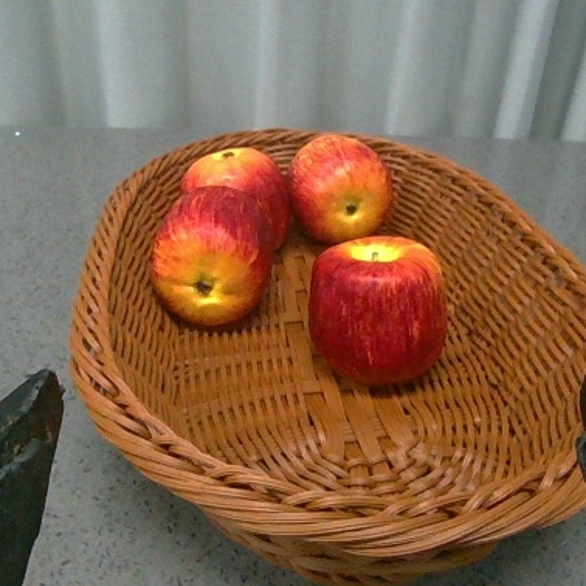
What depth would a depth sensor at the camera report for the apple located at (377,310)?
~26.8cm
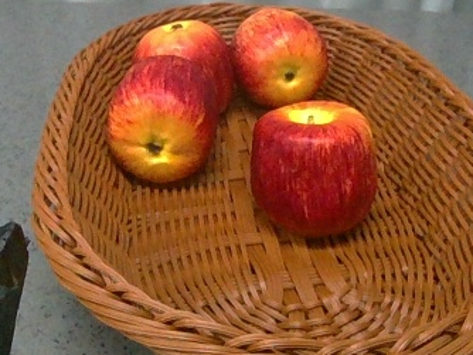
What depth would a depth sensor at the camera report for the apple located at (312,147)?
~26.8cm
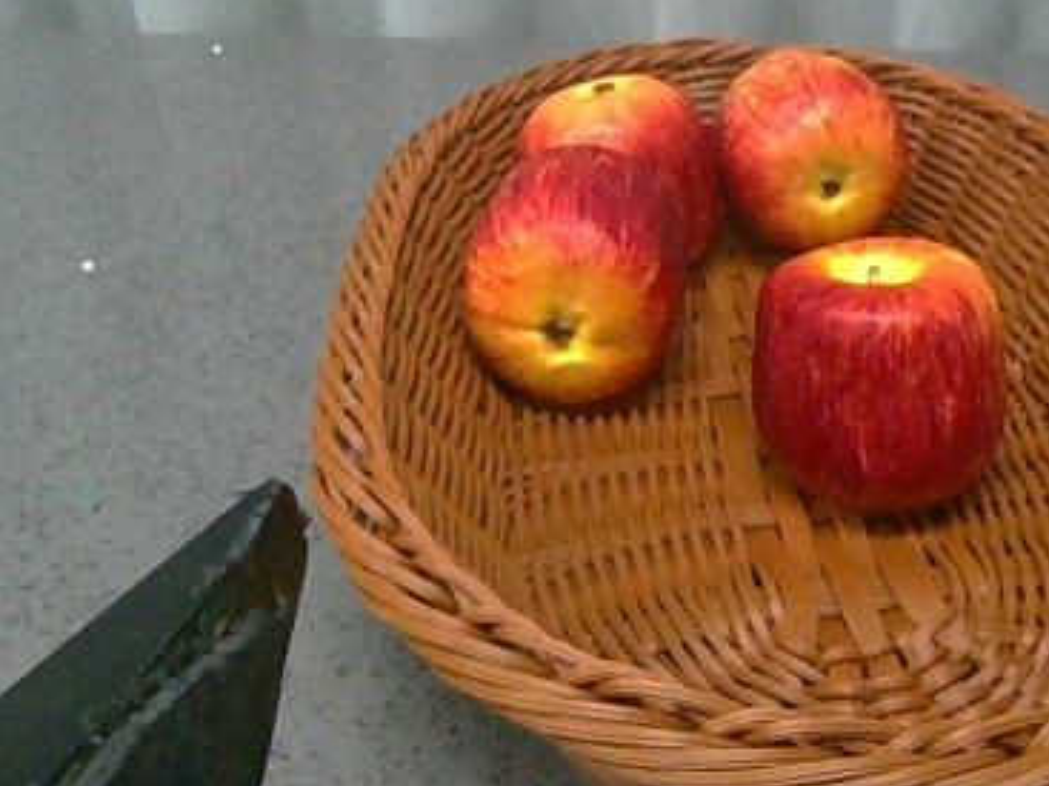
What depth would a depth sensor at the camera report for the apple located at (878,378)?
~26.8cm
